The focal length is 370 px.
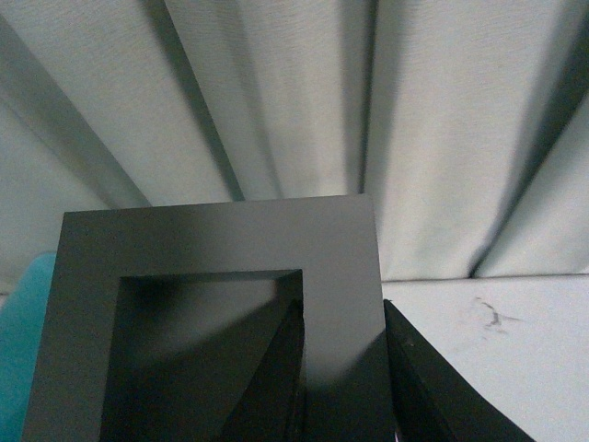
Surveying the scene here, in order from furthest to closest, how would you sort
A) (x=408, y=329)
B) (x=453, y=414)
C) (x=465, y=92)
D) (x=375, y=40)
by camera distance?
(x=465, y=92), (x=375, y=40), (x=408, y=329), (x=453, y=414)

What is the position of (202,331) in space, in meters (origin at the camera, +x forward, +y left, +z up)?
(0.106, 0.027, -0.031)

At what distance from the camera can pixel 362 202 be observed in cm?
9.8

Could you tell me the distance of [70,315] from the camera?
9.4 centimetres

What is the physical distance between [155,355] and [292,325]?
0.04 meters

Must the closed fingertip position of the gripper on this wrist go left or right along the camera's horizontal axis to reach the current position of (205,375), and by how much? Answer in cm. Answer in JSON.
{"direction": "left", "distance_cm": 3.3}

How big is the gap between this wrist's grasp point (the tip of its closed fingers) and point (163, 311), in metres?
0.05

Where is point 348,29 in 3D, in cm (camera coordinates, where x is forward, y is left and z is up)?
(16.6, -2.4, 9.0)

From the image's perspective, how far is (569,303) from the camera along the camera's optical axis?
340 millimetres

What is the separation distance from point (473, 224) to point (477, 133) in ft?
0.34

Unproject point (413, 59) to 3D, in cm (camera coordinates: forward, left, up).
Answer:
(16.3, -5.3, 7.5)

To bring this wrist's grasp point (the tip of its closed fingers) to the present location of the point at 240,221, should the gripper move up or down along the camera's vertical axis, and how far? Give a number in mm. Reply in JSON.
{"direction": "up", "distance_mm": 24}

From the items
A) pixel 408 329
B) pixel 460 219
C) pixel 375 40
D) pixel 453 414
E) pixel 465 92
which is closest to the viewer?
pixel 453 414

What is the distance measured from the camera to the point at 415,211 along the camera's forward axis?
0.27 m

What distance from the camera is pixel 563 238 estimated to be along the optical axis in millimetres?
291

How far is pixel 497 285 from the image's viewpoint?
1.189 ft

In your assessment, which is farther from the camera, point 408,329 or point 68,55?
point 68,55

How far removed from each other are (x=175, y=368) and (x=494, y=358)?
1.034 feet

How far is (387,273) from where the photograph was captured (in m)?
0.36

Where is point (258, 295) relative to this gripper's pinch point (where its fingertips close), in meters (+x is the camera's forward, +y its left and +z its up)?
(0.007, 0.019, 0.002)

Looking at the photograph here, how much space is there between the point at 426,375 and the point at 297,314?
0.110 ft

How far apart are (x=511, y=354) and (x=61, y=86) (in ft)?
1.27

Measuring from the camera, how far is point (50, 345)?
0.303 ft

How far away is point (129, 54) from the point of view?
185mm

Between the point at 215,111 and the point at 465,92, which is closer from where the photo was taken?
the point at 465,92

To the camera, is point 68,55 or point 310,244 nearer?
point 310,244

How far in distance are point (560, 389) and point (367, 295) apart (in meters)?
0.32
